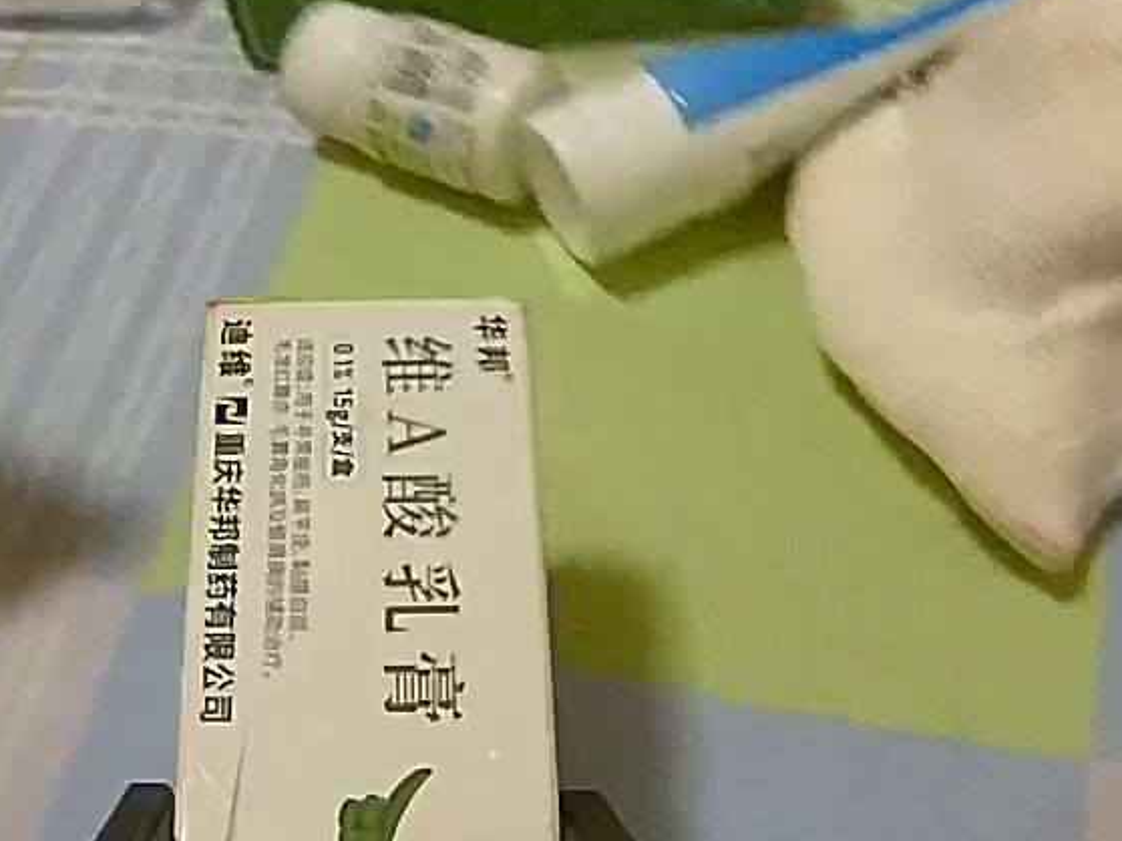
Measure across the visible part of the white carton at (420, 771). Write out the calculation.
Actual size ~ 3.3 cm
Edges: (179, 771), (553, 771)
Size in the image = 553 - 179 = 374 px
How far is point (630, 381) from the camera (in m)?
0.24
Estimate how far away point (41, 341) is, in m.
0.27
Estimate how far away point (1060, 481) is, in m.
0.20
